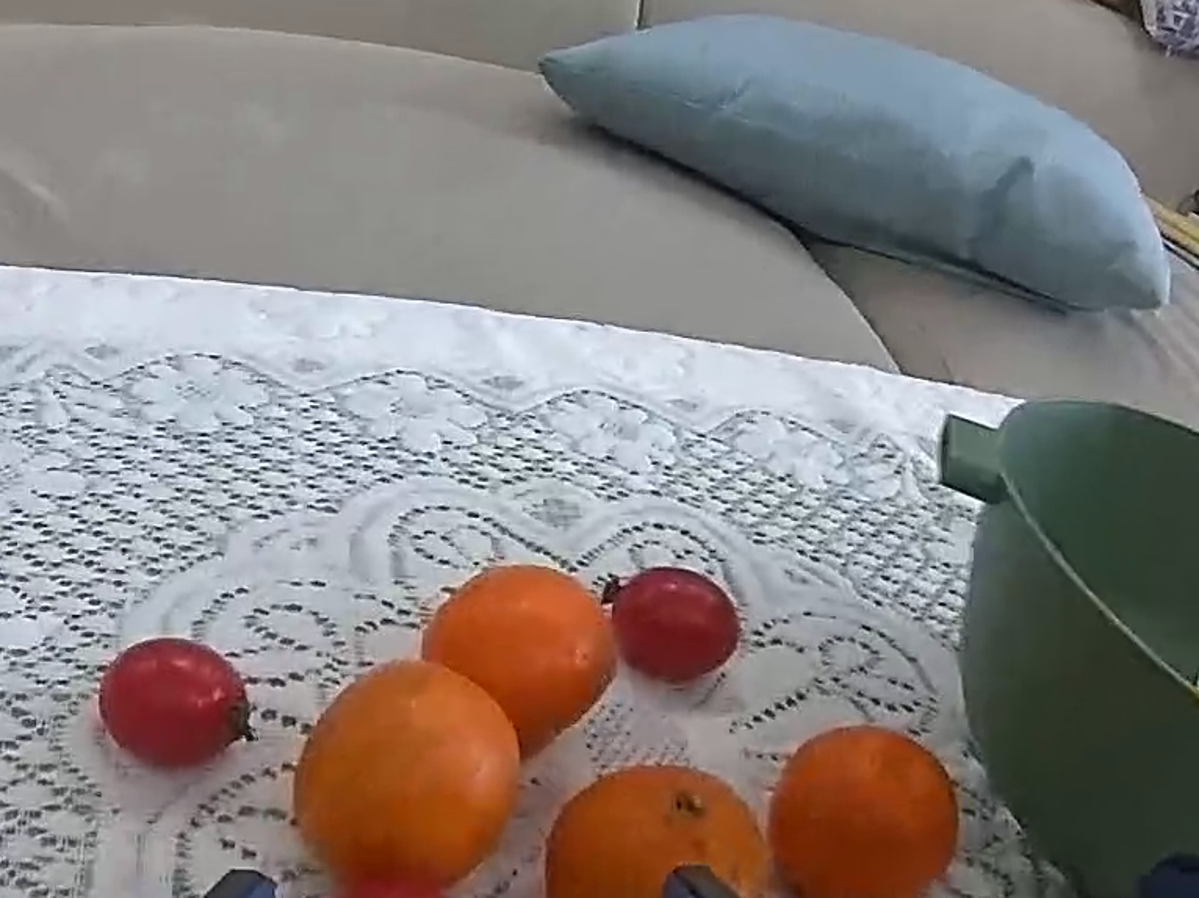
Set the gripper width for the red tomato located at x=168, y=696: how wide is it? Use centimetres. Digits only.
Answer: 3.1
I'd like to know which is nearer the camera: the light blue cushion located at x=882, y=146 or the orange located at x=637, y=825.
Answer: orange
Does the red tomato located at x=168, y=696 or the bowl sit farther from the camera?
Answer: bowl
